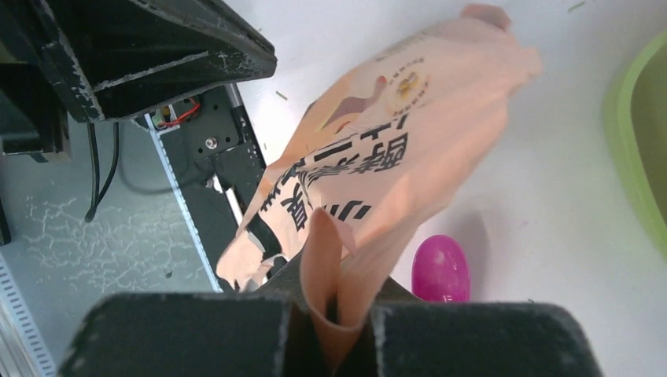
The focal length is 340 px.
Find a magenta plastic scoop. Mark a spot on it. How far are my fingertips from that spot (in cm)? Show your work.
Where the fingertips would meet: pixel (332, 227), depth ~ 14.9 cm
Magenta plastic scoop: pixel (440, 276), depth ~ 34.2 cm
Forward = object depth - fingertip depth = 34.2 - 14.9 = 19.3 cm
Right of the fingertips ~ 10.7 cm
Down from the fingertips ~ 7.2 cm
Straight-line distance = sqrt(forward**2 + right**2 + down**2) = sqrt(19.3**2 + 10.7**2 + 7.2**2) = 23.2 cm
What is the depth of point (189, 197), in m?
0.437
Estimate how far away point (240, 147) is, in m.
0.413
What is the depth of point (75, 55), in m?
0.104
